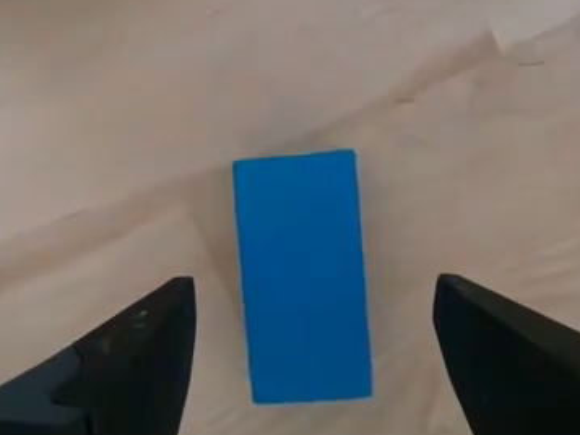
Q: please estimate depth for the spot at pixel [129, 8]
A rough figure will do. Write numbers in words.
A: Thirteen centimetres
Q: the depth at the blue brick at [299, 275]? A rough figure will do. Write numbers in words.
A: Twelve centimetres
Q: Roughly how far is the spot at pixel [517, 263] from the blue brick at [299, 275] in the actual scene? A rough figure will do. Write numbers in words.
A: Six centimetres
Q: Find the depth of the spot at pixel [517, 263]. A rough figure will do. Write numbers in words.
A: Thirteen centimetres
